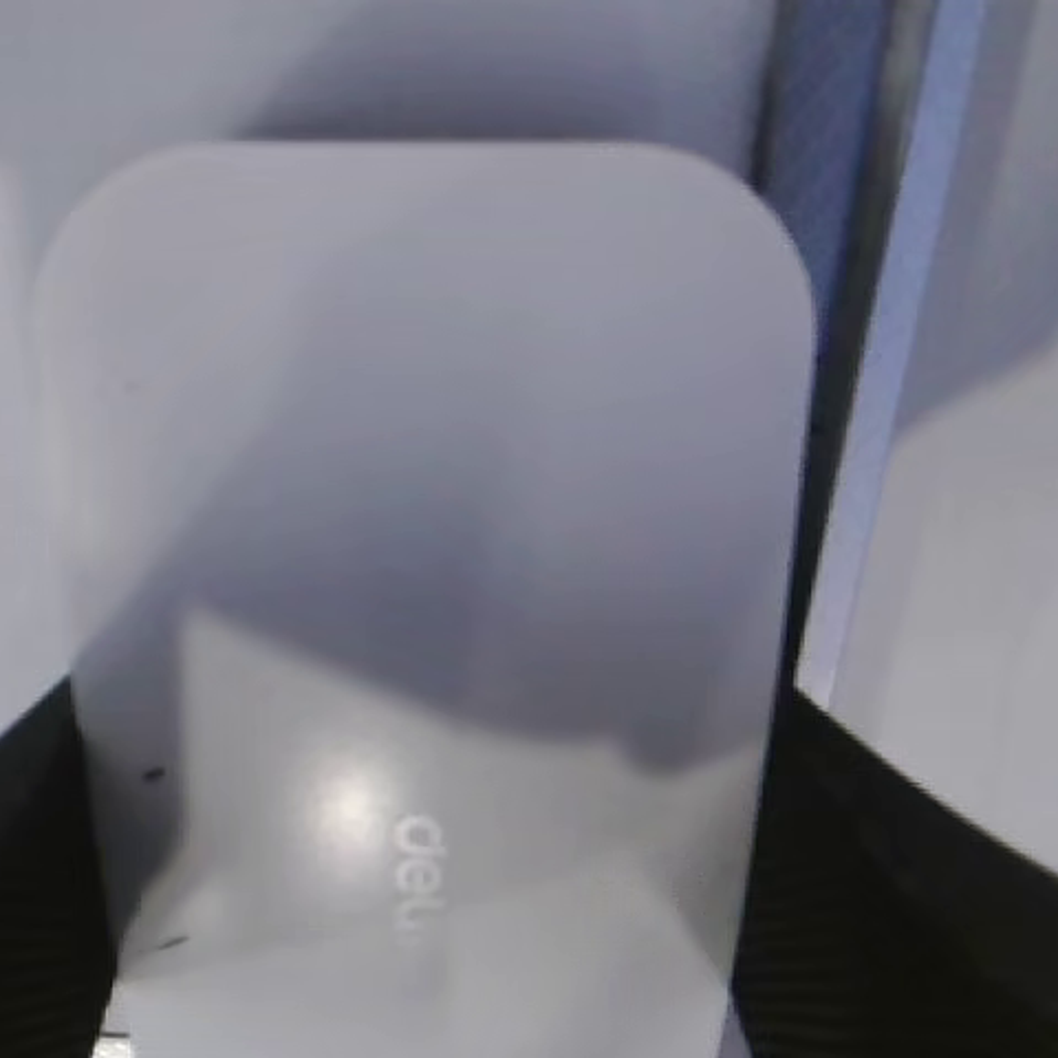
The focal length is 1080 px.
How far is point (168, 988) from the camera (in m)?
0.109
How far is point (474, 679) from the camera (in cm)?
9.9
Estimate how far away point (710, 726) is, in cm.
10.0
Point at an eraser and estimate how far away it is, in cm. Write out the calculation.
Location: (424, 598)
Opposite edges: (76, 599), (783, 599)
Size in the image = 783 − 76 = 707 px
True size ≈ 6.3 cm
Depth = focal length × true size / size in the image = 1080 × 6.3 / 707 = 9.6 cm
